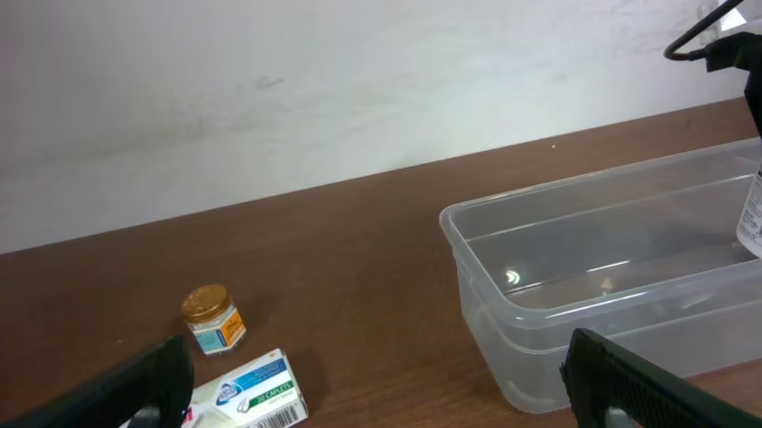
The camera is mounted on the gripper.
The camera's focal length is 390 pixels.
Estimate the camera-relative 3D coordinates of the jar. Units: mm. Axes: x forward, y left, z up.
314, 143, -77
